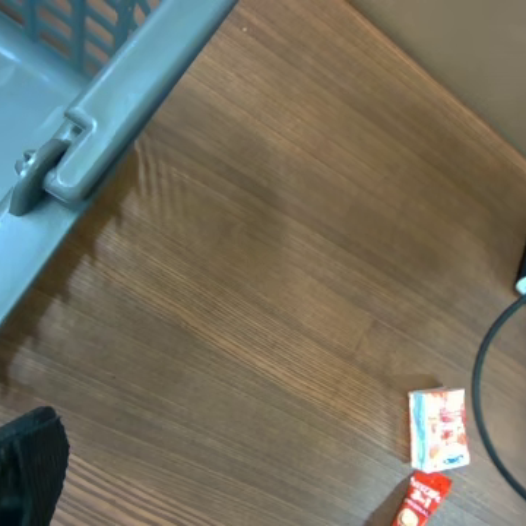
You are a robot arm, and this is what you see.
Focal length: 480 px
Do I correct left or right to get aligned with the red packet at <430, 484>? Right
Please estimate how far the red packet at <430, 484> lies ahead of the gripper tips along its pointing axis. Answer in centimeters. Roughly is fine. 24 cm
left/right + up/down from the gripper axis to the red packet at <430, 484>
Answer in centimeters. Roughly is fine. Right by 12 cm, down by 31 cm
